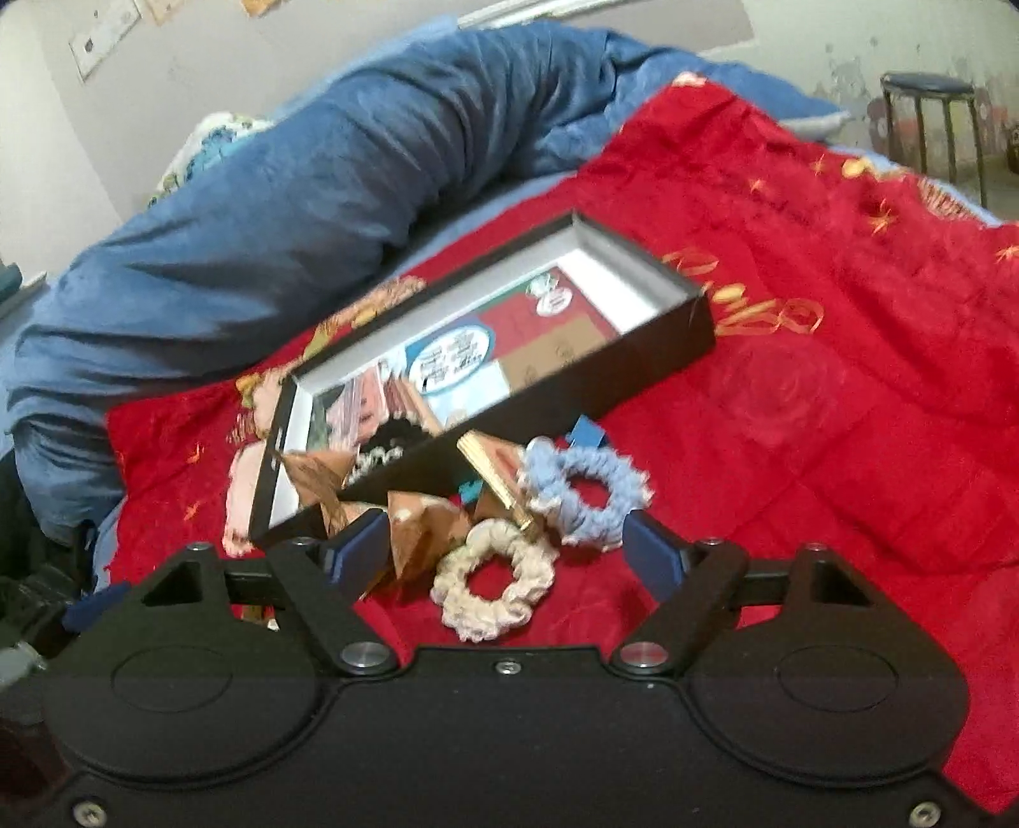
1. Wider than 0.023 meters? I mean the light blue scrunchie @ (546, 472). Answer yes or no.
Yes
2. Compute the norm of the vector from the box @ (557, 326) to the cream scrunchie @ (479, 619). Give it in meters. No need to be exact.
Straight line: 0.22 meters.
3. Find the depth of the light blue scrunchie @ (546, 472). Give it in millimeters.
Approximately 206 millimeters.
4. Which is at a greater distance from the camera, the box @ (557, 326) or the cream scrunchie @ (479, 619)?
It's the box.
